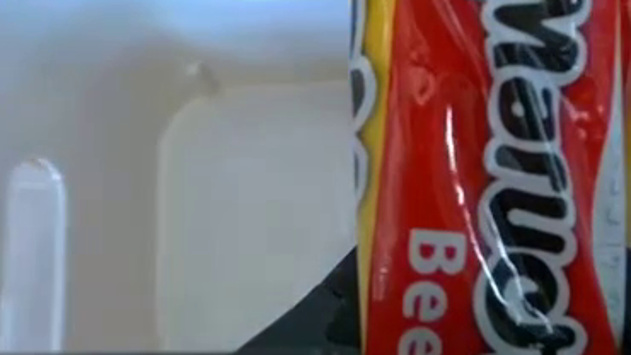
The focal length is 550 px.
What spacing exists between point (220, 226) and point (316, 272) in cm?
3.2

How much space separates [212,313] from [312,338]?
10.9cm

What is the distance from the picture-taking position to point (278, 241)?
168 mm

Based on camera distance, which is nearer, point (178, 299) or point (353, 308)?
point (353, 308)

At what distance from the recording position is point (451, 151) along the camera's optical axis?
6.3cm

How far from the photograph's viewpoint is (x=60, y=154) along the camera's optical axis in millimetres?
171

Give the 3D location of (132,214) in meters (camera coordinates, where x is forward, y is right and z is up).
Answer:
(0.175, -0.053, -0.011)

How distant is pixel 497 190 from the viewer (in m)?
0.061

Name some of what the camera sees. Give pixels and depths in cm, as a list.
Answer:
- red Beef packet [497, 137]: 6.1 cm

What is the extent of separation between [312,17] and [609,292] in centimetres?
13.1

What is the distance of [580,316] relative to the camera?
0.059 m

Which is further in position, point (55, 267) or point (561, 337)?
point (55, 267)

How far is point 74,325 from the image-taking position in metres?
0.166

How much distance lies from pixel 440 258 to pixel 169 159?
0.131 meters

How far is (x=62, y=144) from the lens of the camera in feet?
0.562

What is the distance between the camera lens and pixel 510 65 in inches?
2.41

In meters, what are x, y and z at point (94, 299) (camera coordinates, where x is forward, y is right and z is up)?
(0.169, -0.061, -0.034)
